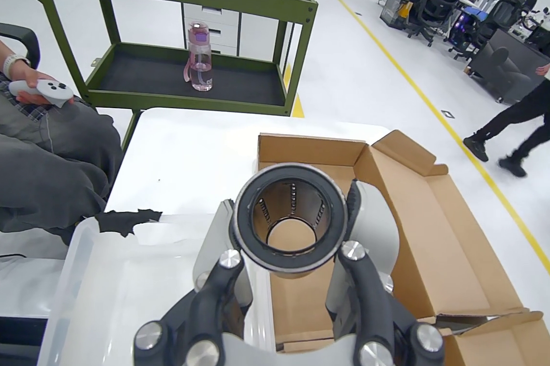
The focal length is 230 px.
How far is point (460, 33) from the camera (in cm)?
326.8
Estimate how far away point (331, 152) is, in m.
0.463
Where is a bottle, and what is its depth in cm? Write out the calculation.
Pixel: (199, 68)
Edge pixels: (198, 21), (198, 90)
Apparent size = 90 - 21 = 69 px
True size ≈ 22.4 cm
Distance = focal length · true size / apparent size = 230 · 22.4 / 69 = 74.7 cm
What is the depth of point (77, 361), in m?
0.238
